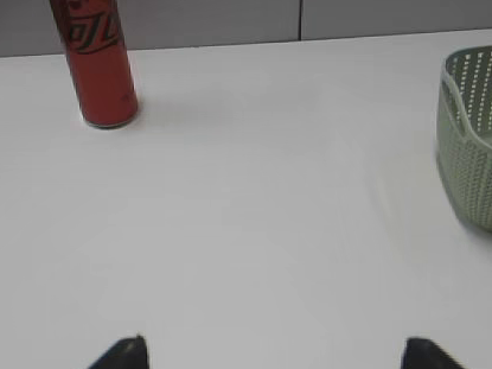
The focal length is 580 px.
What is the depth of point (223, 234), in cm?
45.9
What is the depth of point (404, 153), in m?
0.533
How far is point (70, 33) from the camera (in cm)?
50.5
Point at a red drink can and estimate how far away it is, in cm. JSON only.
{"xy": [94, 43], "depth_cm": 51.0}
